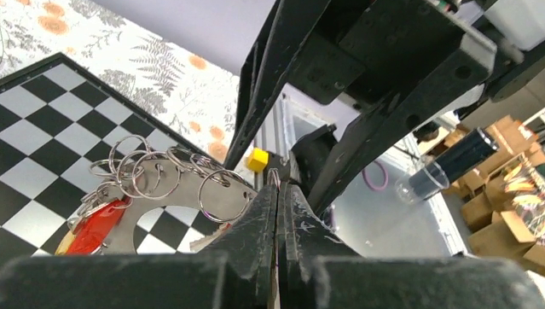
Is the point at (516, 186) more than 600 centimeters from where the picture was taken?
no

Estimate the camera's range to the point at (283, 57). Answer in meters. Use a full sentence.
In this image, the depth of the point at (283, 57) is roughly 0.175 meters.

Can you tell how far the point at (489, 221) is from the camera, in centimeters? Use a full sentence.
The z-distance from the camera to the point at (489, 221) is 302.0 centimeters.

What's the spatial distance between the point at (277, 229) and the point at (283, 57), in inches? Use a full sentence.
The point at (277, 229) and the point at (283, 57) sit about 4.0 inches from each other.

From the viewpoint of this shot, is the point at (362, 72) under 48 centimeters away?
yes

